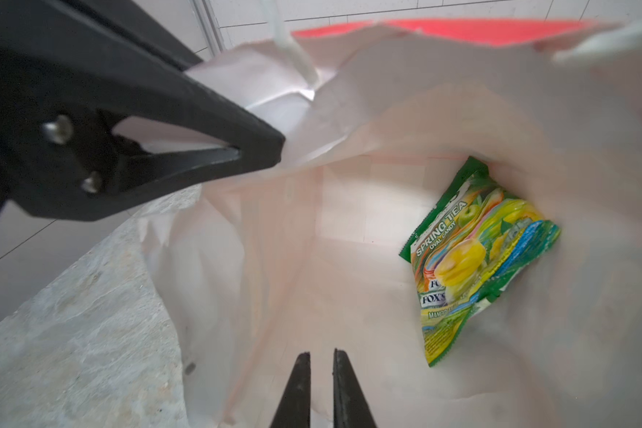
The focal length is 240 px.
* **fingertip plane to the green packet:** 12.1cm
* **end effector lateral offset to the green packet:** right by 14.1cm
